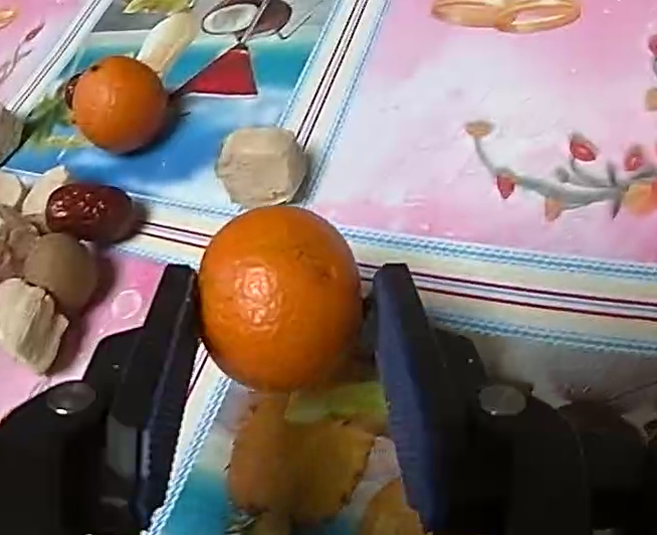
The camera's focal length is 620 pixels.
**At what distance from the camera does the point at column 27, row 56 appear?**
Looks like 10.6 inches.

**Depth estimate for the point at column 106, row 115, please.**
7.5 inches.

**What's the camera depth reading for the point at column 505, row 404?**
3.2 inches, roughly.

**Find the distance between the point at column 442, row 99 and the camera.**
Roughly 7.3 inches.

